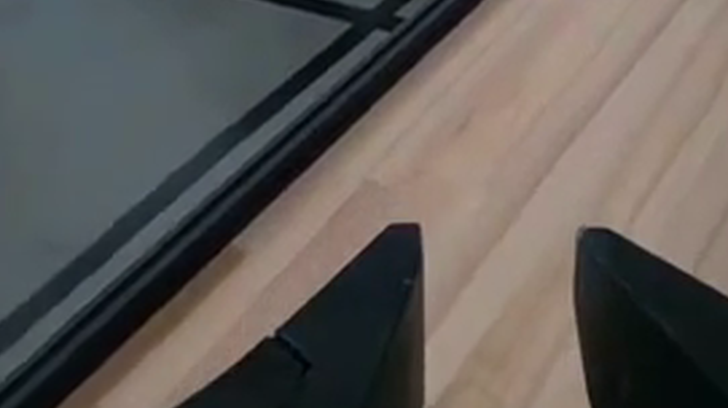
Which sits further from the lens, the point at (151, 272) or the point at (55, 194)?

the point at (55, 194)

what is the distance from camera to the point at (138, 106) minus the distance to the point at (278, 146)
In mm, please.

1708mm

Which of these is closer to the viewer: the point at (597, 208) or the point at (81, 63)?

the point at (597, 208)

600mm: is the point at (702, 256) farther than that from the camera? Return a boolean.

false

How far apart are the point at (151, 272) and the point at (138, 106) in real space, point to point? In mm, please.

1844mm

